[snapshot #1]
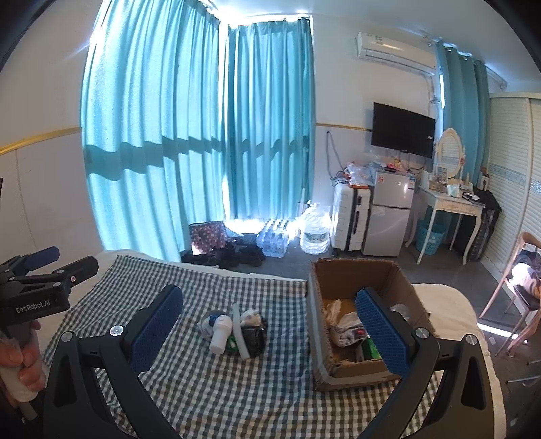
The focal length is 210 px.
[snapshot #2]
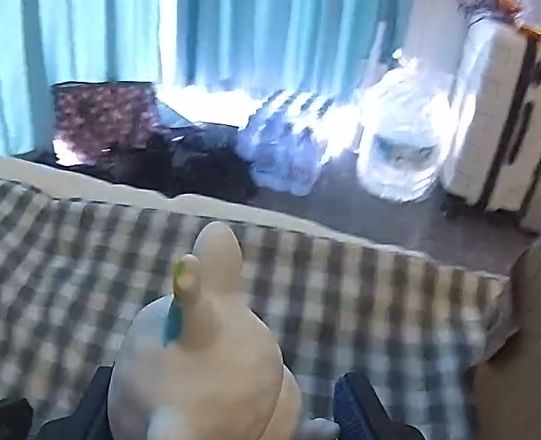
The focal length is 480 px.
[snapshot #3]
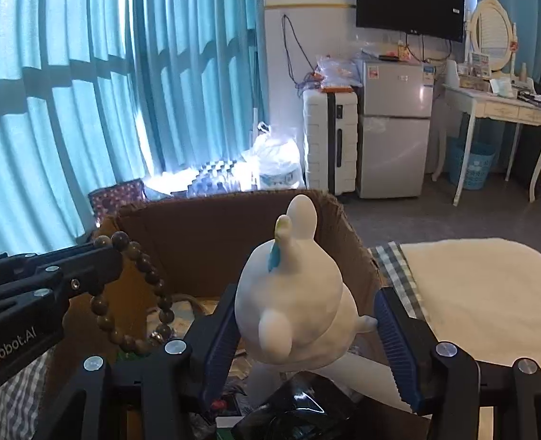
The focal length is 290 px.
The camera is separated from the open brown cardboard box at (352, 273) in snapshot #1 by 49 cm.
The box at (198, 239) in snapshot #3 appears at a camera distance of 29 cm.
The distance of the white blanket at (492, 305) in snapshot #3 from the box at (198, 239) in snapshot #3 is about 36 cm.
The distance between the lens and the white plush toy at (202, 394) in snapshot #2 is 8 cm.
